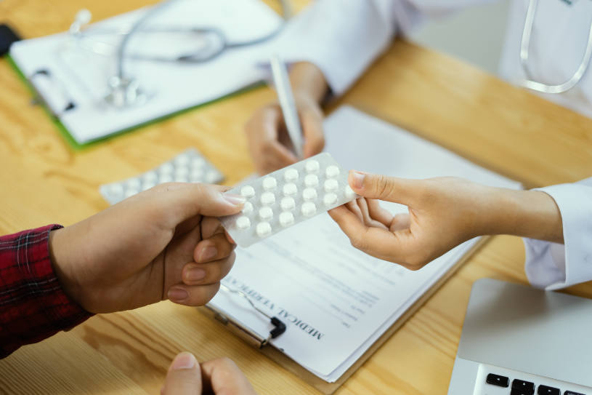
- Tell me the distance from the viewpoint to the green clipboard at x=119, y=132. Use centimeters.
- 95.1 cm.
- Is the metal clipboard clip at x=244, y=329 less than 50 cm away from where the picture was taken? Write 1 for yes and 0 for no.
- 0
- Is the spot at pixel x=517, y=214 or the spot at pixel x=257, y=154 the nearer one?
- The spot at pixel x=517, y=214.
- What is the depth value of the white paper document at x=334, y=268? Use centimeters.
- 81.6 cm.
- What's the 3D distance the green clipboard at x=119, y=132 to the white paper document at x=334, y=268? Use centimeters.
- 29.3 cm.
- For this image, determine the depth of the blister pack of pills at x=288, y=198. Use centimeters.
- 74.5 cm.
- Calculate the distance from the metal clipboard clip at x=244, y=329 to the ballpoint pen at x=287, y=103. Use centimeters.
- 24.7 cm.
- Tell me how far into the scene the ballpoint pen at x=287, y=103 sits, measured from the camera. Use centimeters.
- 88.9 cm.
